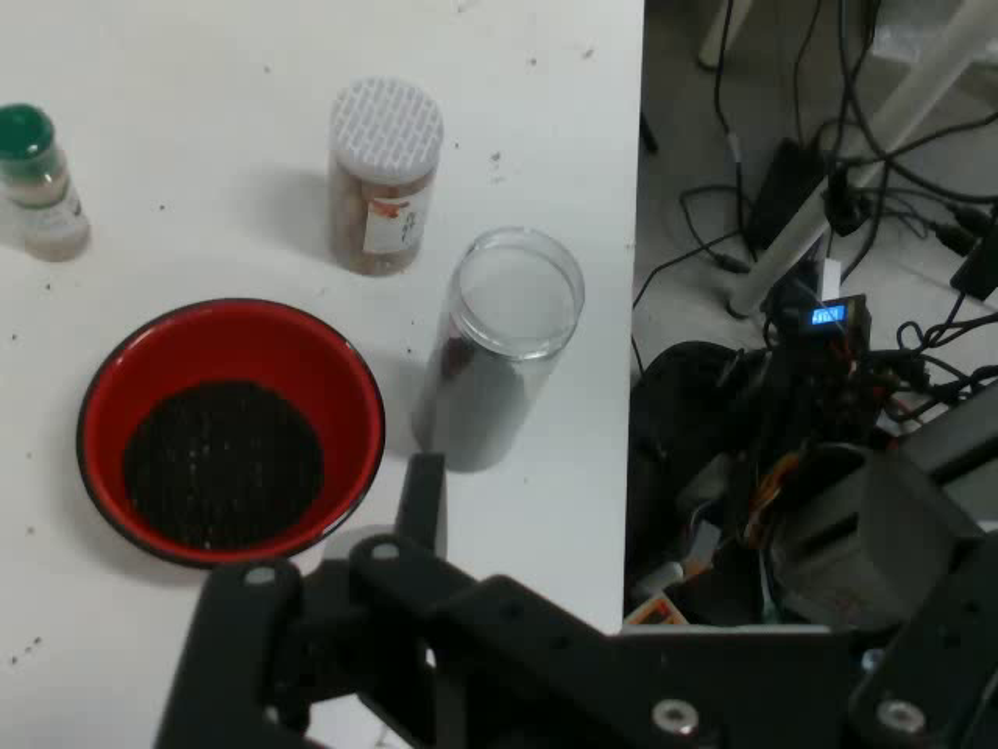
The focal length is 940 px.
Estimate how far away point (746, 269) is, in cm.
136.9
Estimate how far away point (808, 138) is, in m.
1.507
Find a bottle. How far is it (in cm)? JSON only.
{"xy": [39, 191], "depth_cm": 53.2}
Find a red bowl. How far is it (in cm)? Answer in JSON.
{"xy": [268, 344], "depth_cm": 55.3}
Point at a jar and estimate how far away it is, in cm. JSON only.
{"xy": [385, 131], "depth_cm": 53.1}
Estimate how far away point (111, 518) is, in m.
0.473
